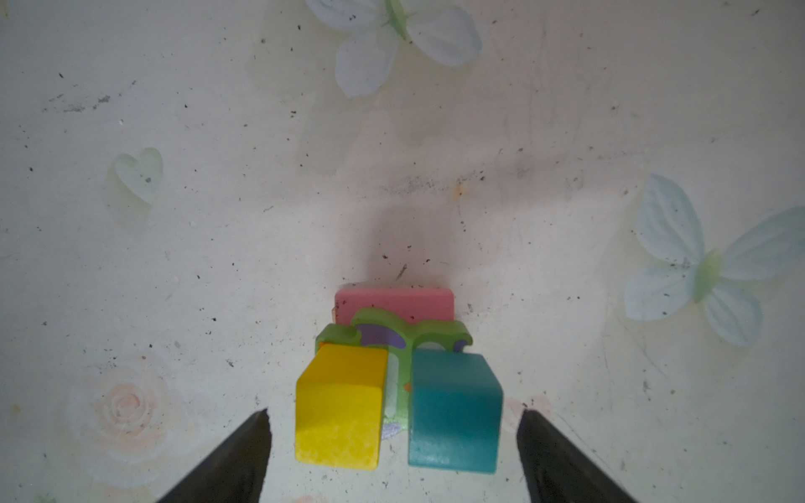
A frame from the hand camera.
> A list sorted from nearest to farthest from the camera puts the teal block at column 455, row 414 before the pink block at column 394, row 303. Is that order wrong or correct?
Correct
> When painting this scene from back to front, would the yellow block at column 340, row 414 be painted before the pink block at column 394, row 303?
No
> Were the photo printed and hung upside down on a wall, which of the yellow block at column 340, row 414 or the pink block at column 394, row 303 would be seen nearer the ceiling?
The yellow block
